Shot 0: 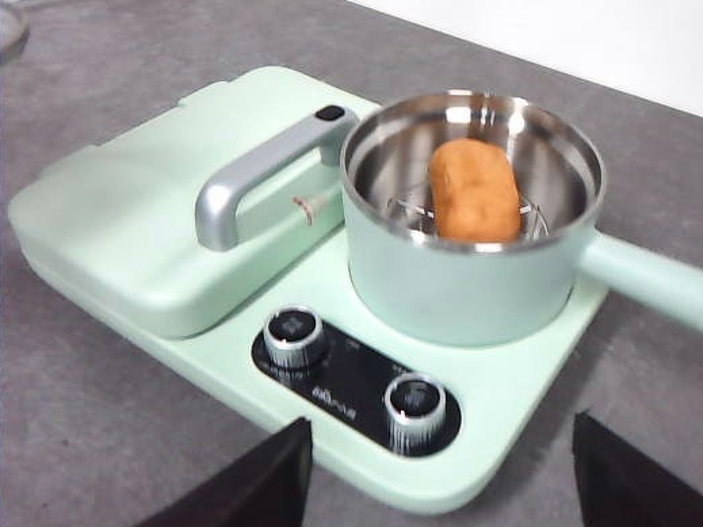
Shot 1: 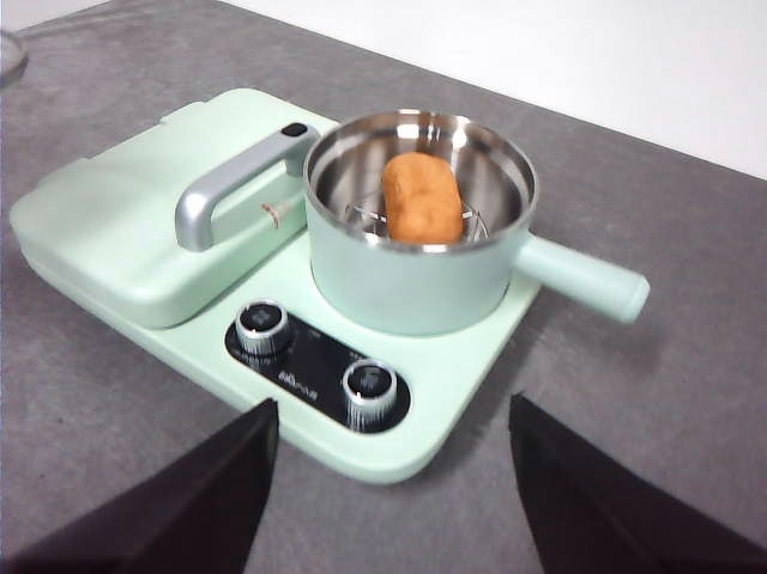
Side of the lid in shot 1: left.
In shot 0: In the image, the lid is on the left.
